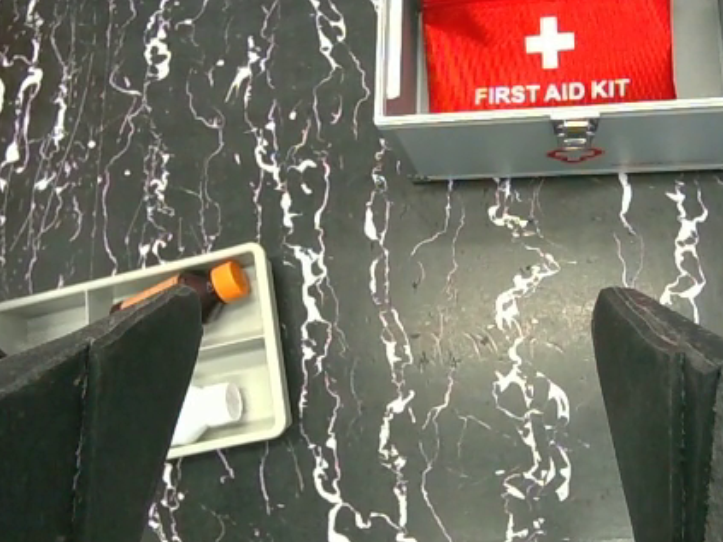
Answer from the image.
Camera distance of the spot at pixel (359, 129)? 21.9 in
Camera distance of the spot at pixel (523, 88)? 19.1 in
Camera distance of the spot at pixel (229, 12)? 24.1 in
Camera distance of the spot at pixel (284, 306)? 21.4 in
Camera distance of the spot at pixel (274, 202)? 22.1 in
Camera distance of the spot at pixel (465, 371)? 19.5 in
